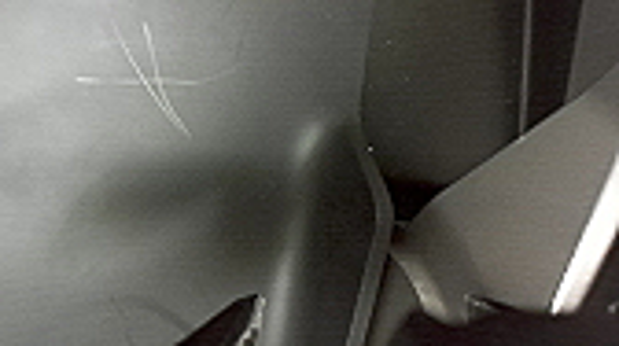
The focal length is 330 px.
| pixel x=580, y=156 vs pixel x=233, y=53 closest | pixel x=580, y=156 |
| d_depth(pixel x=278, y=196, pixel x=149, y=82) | 2.7 centimetres |
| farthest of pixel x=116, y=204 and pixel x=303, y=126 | pixel x=303, y=126 |
